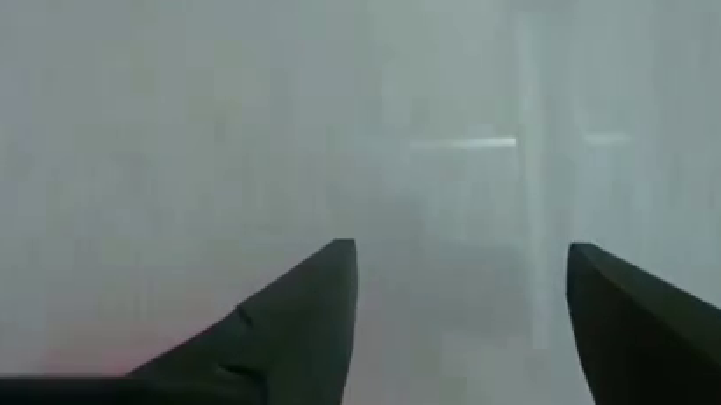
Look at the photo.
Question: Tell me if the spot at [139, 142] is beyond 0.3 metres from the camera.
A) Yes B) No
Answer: B

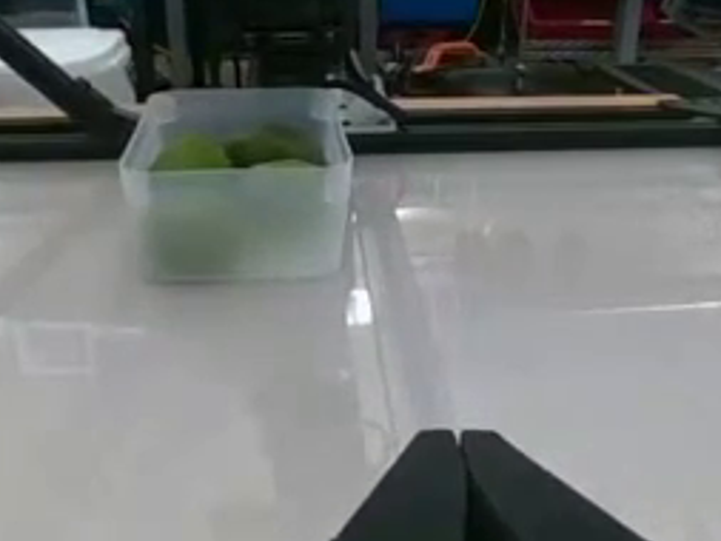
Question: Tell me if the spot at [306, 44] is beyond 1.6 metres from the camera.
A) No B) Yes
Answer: A

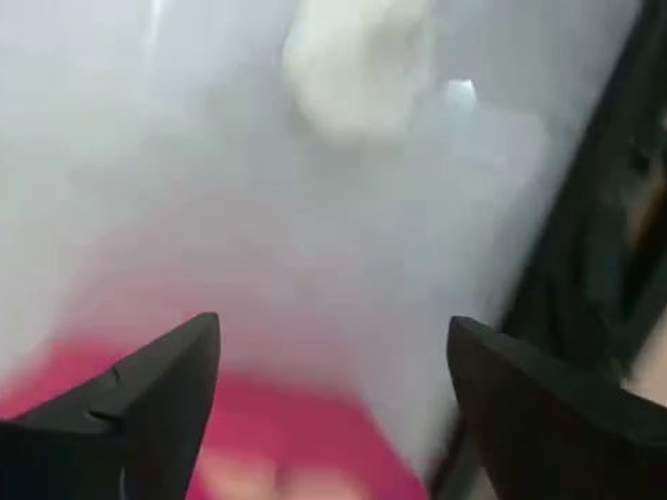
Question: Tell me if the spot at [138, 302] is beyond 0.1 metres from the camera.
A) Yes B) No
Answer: A

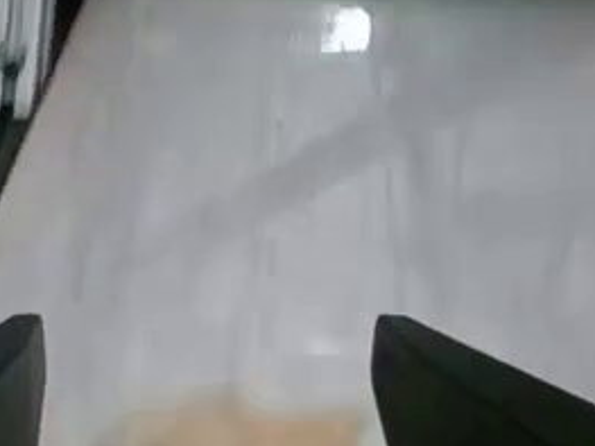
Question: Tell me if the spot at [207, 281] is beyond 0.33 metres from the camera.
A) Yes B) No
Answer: B

